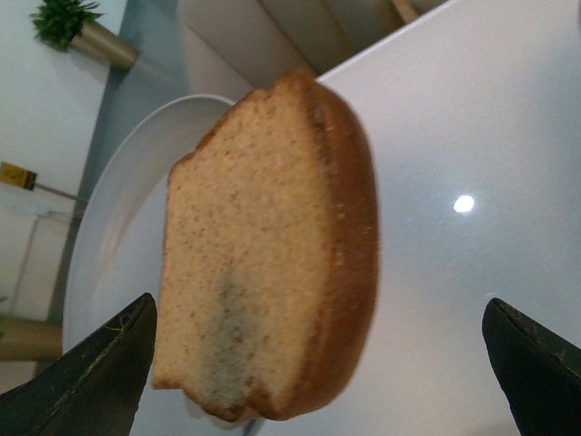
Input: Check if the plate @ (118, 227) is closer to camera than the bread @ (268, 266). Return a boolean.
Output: False
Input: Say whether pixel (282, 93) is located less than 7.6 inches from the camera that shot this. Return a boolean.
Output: True
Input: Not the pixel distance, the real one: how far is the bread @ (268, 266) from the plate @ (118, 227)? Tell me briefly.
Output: Roughly 7.8 inches.
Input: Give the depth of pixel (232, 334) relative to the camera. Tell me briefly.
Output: Roughly 5.3 inches.
